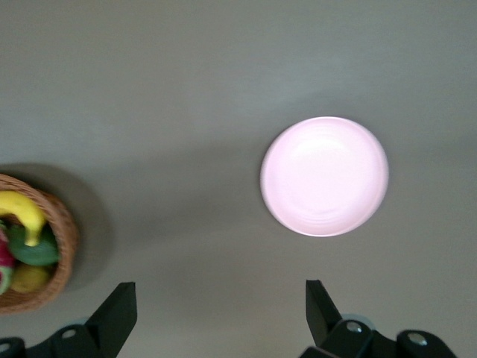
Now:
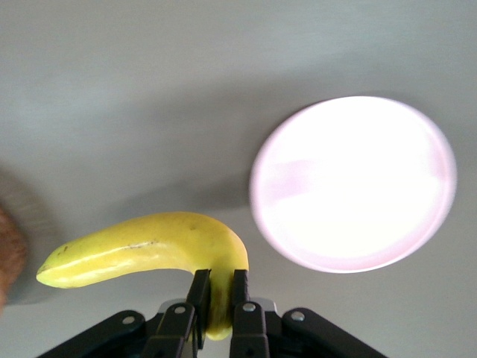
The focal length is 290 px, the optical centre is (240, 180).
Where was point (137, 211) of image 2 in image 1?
[175, 201]
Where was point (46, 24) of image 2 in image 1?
[124, 71]
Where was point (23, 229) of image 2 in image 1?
[79, 221]
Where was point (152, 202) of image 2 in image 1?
[187, 193]
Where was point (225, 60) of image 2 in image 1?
[243, 95]
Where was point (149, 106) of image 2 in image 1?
[190, 124]
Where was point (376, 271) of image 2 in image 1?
[347, 237]
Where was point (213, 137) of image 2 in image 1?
[234, 144]
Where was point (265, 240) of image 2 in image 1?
[269, 218]
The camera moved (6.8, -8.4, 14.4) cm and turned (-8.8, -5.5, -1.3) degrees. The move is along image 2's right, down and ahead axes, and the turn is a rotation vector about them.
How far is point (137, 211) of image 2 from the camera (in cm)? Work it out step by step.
Match in image 1: (175, 201)
Lens distortion: small
With the camera's turn undone = (175, 201) rotated by (8.8, 5.5, 1.3) degrees = (204, 155)
Disparity in x = 204 - 137 = 67 px
Pixels from centre = 204 - 240 = -36 px
Depth = (focal length * move right - pixels from centre * move ahead) / disparity = (290 * 6.8 - (-36) * 14.4) / 67 = (1972 - (-518.4)) / 67 = 2490.4 / 67 = 37.2 cm
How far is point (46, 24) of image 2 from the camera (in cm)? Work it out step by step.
Match in image 1: (124, 71)
Lens distortion: small
With the camera's turn undone = (124, 71) rotated by (8.8, 5.5, 1.3) degrees = (151, 19)
Disparity in x = 151 - 46 = 105 px
Pixels from centre = 151 - 240 = -89 px
Depth = (focal length * move right - pixels from centre * move ahead) / disparity = (290 * 6.8 - (-89) * 14.4) / 105 = (1972 - (-1281.6)) / 105 = 3253.6 / 105 = 31.0 cm
